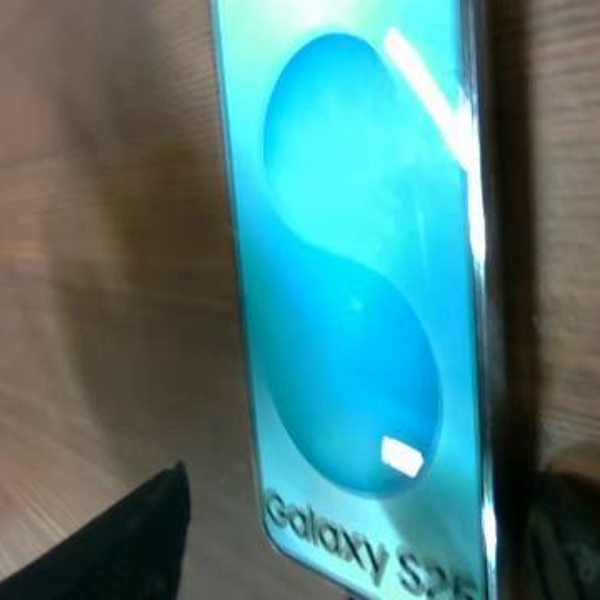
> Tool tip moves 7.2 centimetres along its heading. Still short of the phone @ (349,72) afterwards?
no
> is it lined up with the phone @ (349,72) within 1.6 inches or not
no
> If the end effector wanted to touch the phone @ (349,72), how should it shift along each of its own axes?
left: 0.2 centimetres, up: 6.8 centimetres, forward: 3.7 centimetres
